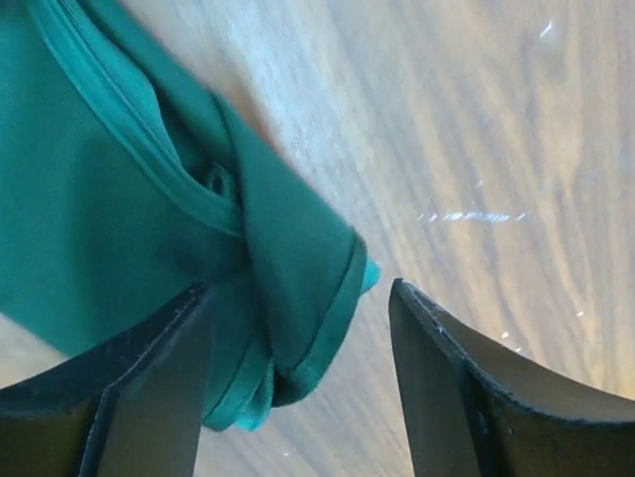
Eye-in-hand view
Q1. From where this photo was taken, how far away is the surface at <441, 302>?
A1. 20.6 cm

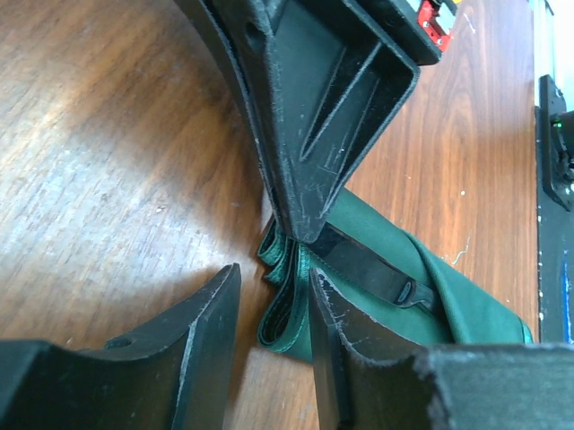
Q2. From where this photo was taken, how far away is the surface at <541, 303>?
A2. 36.4 cm

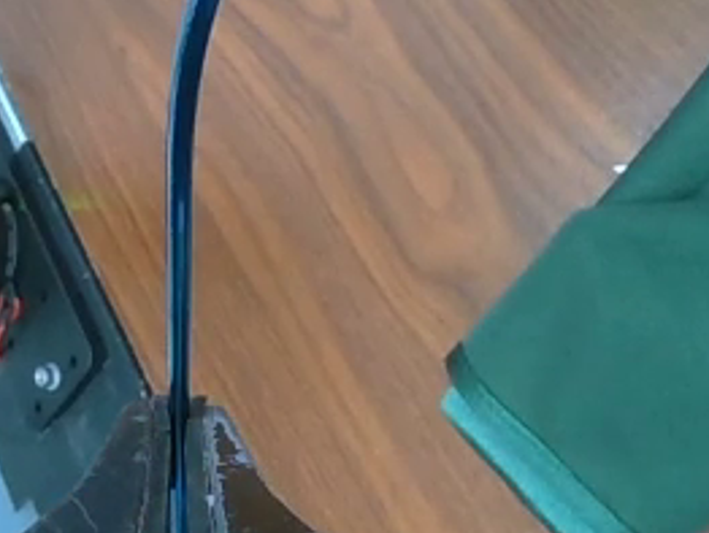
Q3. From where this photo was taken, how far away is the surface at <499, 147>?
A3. 35.9 cm

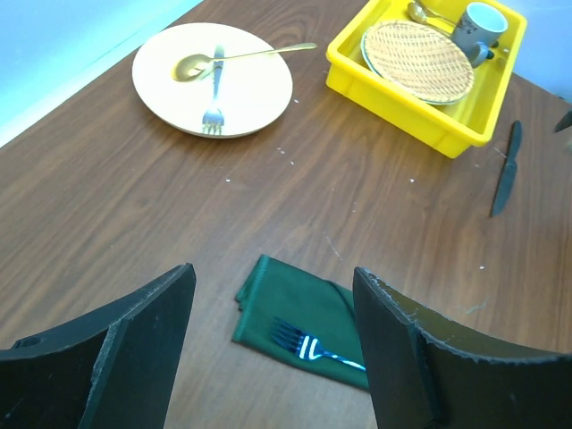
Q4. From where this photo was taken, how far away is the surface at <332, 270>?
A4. 38.7 cm

